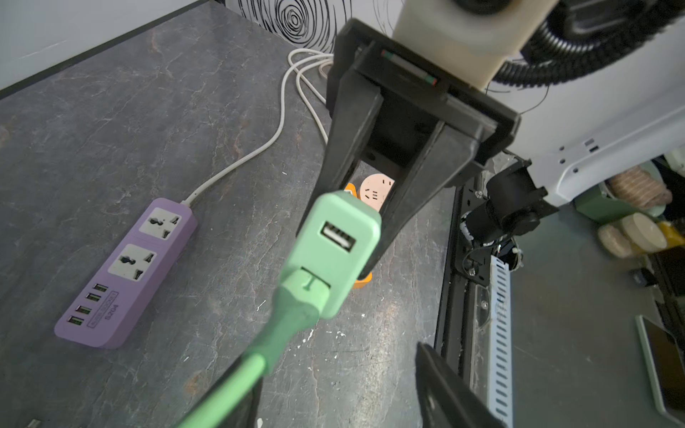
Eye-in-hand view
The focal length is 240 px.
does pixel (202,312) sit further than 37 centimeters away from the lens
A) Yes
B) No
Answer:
B
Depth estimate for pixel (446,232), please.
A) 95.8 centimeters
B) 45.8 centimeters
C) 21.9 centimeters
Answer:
B
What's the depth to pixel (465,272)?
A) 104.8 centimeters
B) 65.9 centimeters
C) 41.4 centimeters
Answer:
C
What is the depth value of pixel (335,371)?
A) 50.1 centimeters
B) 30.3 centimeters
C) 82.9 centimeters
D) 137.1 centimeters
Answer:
B
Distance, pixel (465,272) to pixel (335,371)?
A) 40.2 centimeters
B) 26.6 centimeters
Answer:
B
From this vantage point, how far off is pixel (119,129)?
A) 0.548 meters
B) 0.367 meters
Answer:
B
